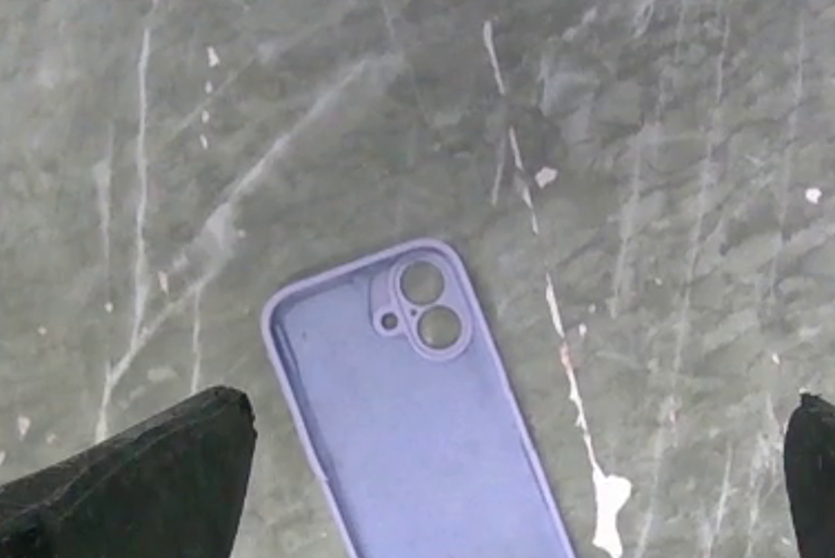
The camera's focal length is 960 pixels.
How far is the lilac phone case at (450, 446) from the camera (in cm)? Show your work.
Actual size: about 7.7 cm
Edges: (327, 494), (522, 420)
Size in the image = sqrt((522 - 327)^2 + (494 - 420)^2) = 209 px
Depth = focal length * actual size / size in the image = 960 * 7.7 / 209 = 35.4 cm
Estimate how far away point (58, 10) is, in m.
0.333
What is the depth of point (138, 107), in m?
0.339
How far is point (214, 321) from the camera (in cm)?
34.3
